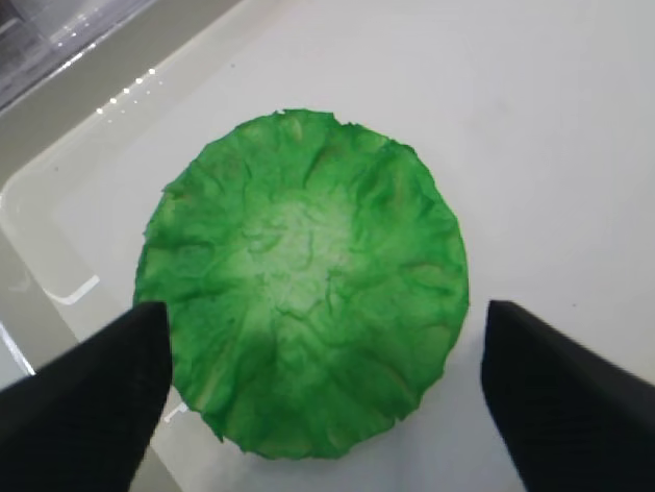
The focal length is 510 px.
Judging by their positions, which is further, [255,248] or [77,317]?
[77,317]

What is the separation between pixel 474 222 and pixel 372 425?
0.095m

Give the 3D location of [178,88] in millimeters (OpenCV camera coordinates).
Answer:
(-65, -69, 222)

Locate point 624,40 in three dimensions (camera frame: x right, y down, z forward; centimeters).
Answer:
(12.5, -8.7, 21.3)

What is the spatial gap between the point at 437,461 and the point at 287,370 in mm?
82

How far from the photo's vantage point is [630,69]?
0.694 feet

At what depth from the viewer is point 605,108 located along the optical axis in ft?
0.689

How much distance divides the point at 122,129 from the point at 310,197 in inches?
4.24

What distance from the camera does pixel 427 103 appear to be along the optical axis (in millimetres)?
215

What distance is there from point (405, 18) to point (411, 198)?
0.339 feet

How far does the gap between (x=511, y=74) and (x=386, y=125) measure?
0.057 m

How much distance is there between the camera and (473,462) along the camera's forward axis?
0.194m

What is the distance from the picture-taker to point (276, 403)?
0.150 metres

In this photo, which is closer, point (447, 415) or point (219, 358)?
point (219, 358)

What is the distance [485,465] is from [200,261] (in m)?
0.130

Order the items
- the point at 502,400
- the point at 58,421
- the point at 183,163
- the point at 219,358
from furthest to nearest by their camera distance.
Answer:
the point at 183,163
the point at 219,358
the point at 502,400
the point at 58,421

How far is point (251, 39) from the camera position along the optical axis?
0.224m

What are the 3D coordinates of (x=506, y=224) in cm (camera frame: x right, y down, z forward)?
(7.2, -0.9, 20.6)

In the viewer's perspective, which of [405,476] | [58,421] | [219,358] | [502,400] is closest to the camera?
[58,421]

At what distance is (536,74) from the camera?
21.4 cm

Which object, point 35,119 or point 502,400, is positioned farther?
point 35,119

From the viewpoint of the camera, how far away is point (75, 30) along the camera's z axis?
0.222 m

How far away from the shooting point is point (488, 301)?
0.663 feet
